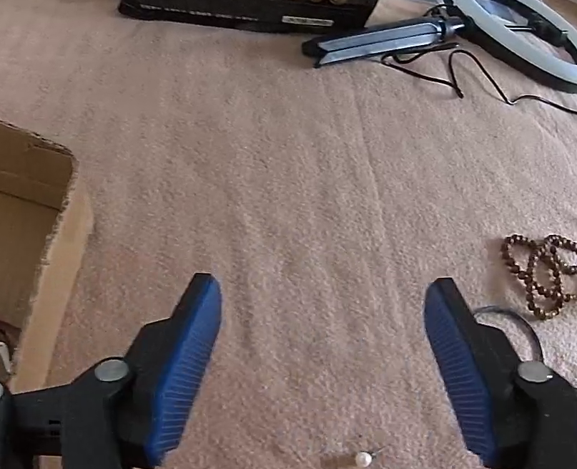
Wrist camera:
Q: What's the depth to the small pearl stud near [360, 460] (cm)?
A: 21
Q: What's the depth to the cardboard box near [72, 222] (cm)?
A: 20
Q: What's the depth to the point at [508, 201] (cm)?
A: 33
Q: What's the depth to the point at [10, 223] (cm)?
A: 23
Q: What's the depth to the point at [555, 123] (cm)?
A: 41
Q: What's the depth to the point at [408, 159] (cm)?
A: 33
